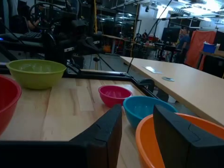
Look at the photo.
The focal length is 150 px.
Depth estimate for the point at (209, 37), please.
355.0 cm.
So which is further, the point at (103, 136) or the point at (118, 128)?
The point at (118, 128).
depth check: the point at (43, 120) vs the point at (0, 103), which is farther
The point at (43, 120).
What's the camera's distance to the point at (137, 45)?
505.4 cm.
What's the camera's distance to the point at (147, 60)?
150.9 cm.
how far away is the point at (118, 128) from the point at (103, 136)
2.7 cm.
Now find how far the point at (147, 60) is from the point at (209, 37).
302.5 cm.
